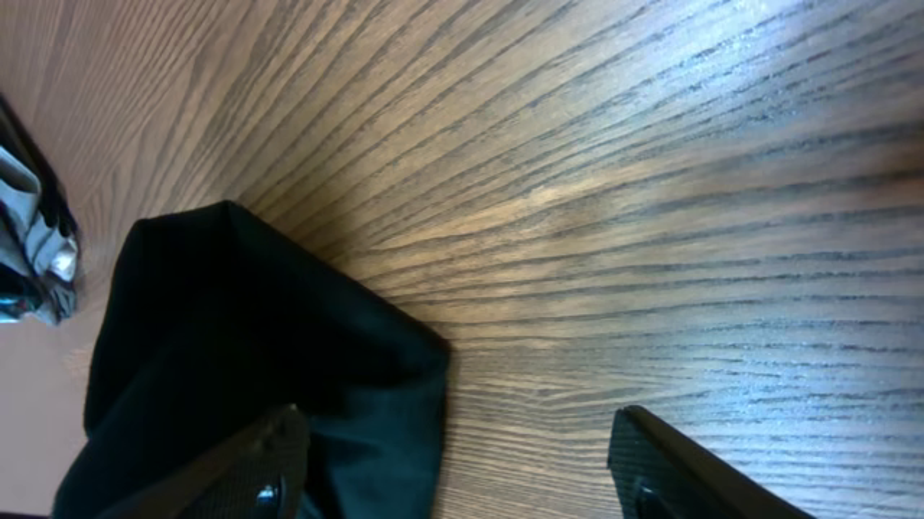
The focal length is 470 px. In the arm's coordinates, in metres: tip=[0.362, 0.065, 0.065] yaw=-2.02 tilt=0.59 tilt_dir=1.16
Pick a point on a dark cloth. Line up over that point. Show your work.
Dark cloth: at (246, 332)
Spot straight below the gripper: (588, 283)
Offset right in the picture ≈ -0.152 m
Offset up in the picture ≈ -0.059 m
Picture right, in the arm's axes = (cos(yaw), sin(yaw)) = (cos(-2.02), sin(-2.02)) = (-0.434, -0.901)
Picture up, in the arm's axes = (-sin(yaw), cos(yaw)) = (0.901, -0.434)
Move = offset right · picture right + offset up · picture up = -0.152 · (-0.434, -0.901) + (-0.059) · (0.901, -0.434) = (0.013, 0.163) m
Target = tip + move = (0.362, 0.065) + (0.013, 0.163) = (0.375, 0.228) m
Length of the move = √(0.013² + 0.163²) = 0.164 m
Lined up to begin with (within 0.02 m)? 0.164 ≥ 0.02, so no
